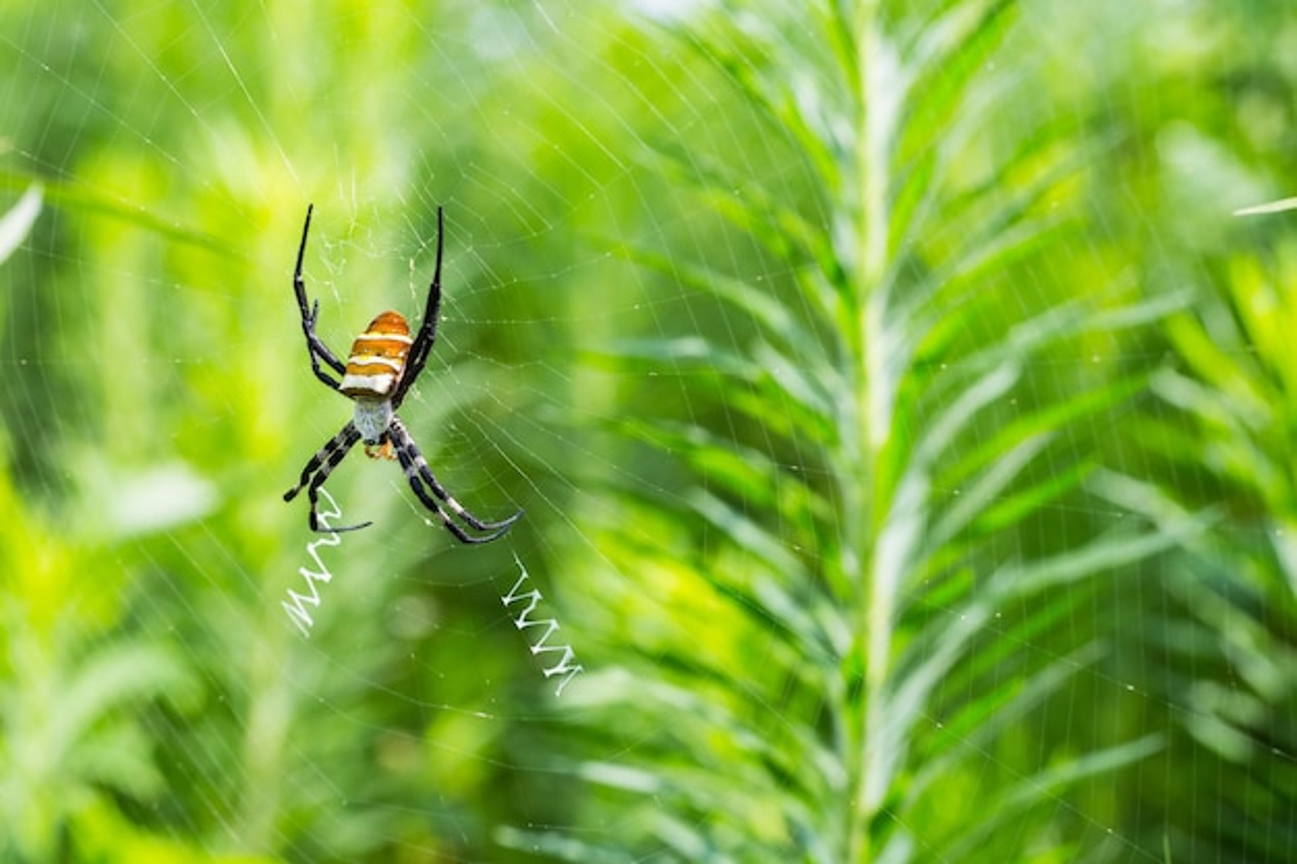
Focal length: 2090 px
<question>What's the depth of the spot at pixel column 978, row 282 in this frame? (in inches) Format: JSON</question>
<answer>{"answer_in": 8.4}</answer>
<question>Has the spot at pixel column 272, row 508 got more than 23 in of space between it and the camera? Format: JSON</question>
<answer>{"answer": false}</answer>
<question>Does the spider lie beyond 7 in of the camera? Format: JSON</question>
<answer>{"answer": true}</answer>
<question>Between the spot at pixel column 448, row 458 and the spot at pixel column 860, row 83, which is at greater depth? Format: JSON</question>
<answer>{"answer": "spot at pixel column 448, row 458"}</answer>
